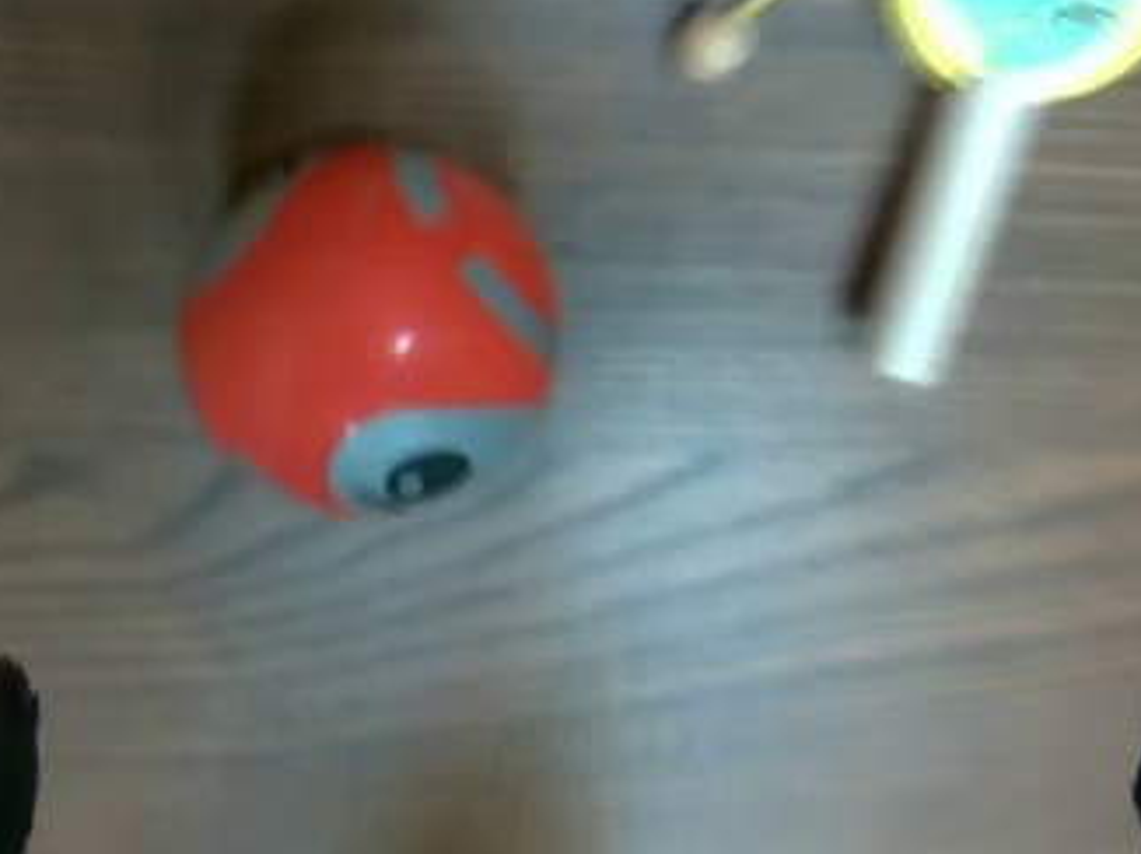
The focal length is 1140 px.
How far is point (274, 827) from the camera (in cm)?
26.8
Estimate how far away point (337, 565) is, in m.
0.236
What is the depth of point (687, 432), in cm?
22.7
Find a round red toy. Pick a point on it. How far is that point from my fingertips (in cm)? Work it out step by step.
Where the fingertips would meet: pixel (587, 717), depth ≈ 9.5 cm
Round red toy: pixel (369, 323), depth ≈ 15.3 cm
Ahead = object depth - fingertip depth = 15.3 - 9.5 = 5.8 cm
Right of the fingertips ≈ -3.0 cm
Down from the fingertips ≈ -3.3 cm
Total distance = √(ahead² + right² + down²) = √(5.8² + (-3.0)² + (-3.3)²) = 7.3 cm
